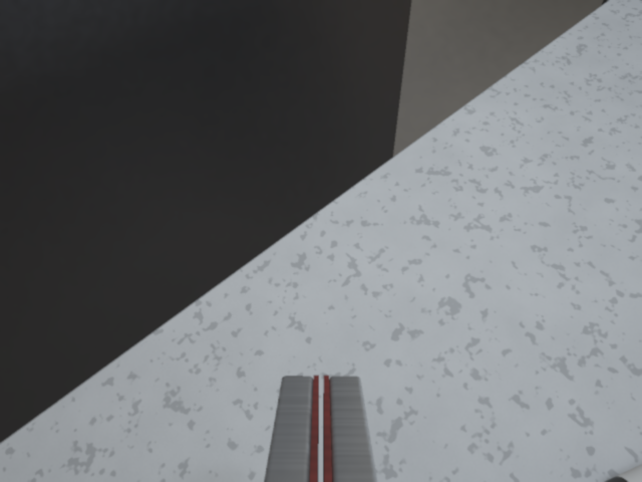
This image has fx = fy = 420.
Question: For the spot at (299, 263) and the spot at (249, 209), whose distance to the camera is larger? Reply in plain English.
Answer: the spot at (249, 209)

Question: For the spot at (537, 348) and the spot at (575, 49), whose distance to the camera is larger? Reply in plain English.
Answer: the spot at (575, 49)

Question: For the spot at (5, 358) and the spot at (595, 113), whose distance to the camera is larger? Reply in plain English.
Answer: the spot at (5, 358)

